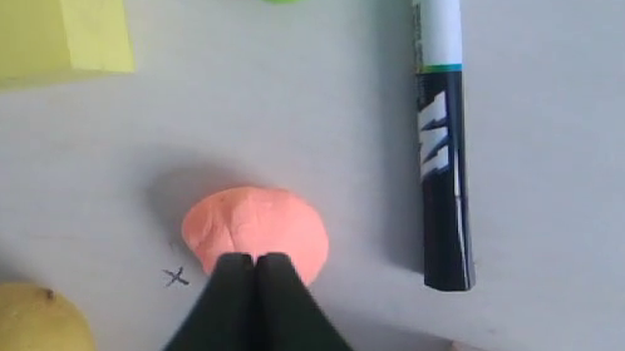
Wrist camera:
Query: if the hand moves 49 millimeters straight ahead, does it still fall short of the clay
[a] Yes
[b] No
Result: a
